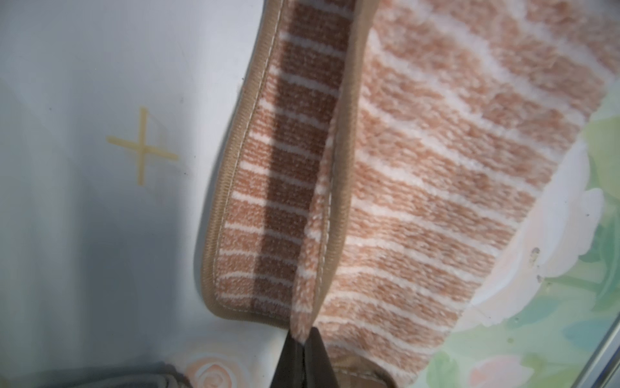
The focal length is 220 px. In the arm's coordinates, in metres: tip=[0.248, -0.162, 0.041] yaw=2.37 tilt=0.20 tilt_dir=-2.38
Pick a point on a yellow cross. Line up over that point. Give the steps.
Yellow cross: pixel (139, 147)
Going straight down, the gripper lands at: (305, 284)
Error right in the image ≈ -0.076 m
Error up in the image ≈ 0.071 m
Image right, in the arm's axes = (cos(yaw), sin(yaw)) = (cos(2.37), sin(2.37)) = (-0.717, 0.697)
Image up, in the arm's axes = (-sin(yaw), cos(yaw)) = (-0.697, -0.717)
Move = error right × image right + error up × image up = -0.076 × (-0.717, 0.697) + 0.071 × (-0.697, -0.717) = (0.005, -0.104) m
Target = tip + move = (0.248, -0.162) + (0.005, -0.104) = (0.253, -0.266) m
Distance to move = √(0.005² + (-0.104)²) = 0.104 m
Already lined up (within 0.02 m)? 0.104 ≥ 0.02, so no
